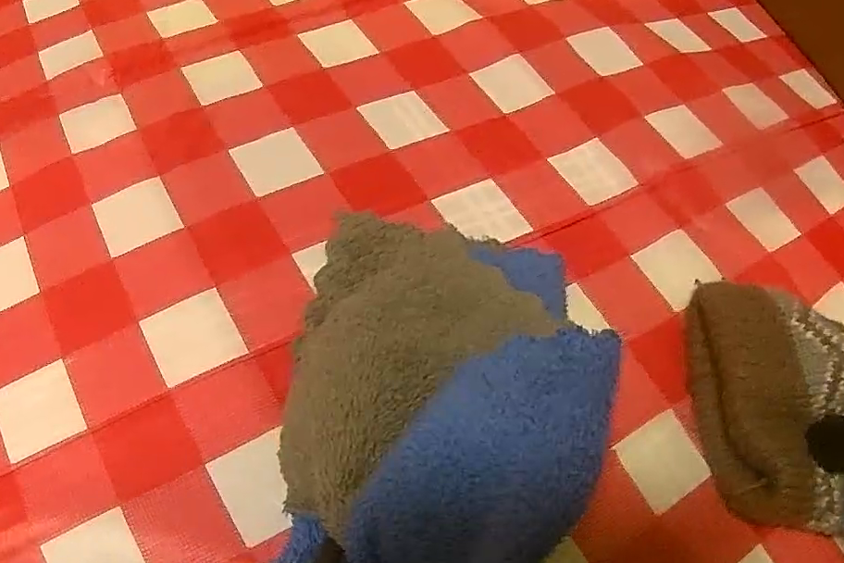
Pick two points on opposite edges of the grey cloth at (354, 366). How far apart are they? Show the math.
Real span: about 7.0 cm
Edges: (281, 438), (469, 254)
Span in pixels = sqrt((469 - 281)^2 + (438 - 254)^2) = 263 px
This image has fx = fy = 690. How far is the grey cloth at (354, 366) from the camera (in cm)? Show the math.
Distance = focal length * real span / span in pixels = 690 * 7.0 / 263 = 18.4 cm
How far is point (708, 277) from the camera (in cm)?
23.6
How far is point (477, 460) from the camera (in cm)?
12.6
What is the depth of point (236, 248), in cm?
21.9
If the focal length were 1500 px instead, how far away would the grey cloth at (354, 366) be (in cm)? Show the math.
Distance = focal length * real span / span in pixels = 1500 * 7.0 / 263 = 39.9 cm
